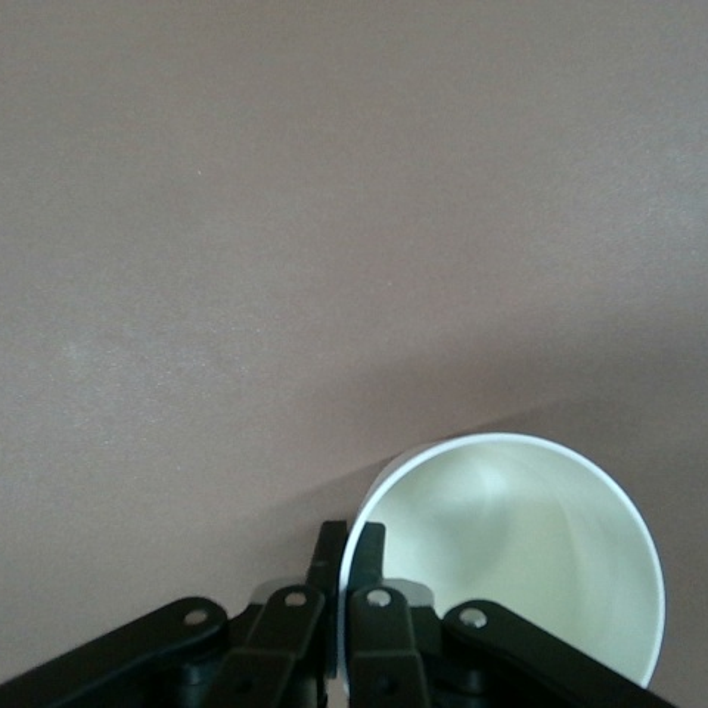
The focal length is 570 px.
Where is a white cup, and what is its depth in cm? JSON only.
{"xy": [508, 519], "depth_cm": 20.1}
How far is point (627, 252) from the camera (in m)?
0.22
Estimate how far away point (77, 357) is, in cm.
20.9
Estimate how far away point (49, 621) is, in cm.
20.6
